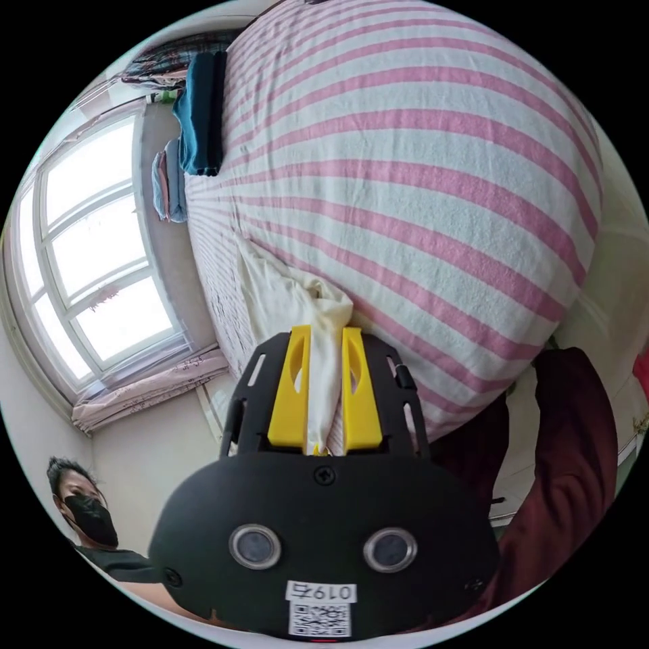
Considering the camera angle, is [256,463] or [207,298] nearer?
[256,463]

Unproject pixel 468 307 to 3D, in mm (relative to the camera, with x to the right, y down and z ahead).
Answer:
(79, -12, 88)

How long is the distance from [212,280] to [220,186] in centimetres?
59.4

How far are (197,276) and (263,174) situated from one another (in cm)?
176.6

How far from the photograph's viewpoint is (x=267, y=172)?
6.79 inches

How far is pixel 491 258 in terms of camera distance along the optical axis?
0.222 feet

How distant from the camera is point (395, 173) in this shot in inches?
3.25

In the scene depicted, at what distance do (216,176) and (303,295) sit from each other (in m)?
0.433

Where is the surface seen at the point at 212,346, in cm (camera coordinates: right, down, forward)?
(-133.6, 19.6, 197.0)

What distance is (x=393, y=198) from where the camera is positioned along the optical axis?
3.66 inches

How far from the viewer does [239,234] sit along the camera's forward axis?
0.303 meters

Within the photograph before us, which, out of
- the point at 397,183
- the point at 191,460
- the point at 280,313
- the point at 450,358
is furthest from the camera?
the point at 191,460

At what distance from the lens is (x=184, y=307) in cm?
154.5

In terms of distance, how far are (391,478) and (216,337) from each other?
231.9 centimetres

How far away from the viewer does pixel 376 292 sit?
0.449 feet

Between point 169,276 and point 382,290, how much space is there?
1916 millimetres

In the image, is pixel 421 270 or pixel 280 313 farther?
pixel 280 313

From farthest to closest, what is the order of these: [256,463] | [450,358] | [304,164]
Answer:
[304,164] → [450,358] → [256,463]

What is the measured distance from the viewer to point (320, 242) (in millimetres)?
164

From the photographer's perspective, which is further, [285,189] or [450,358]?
[285,189]

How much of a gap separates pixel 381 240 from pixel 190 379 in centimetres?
229.3

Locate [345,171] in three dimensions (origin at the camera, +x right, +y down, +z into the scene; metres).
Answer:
(0.013, -0.112, 0.107)

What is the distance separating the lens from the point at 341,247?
146 mm
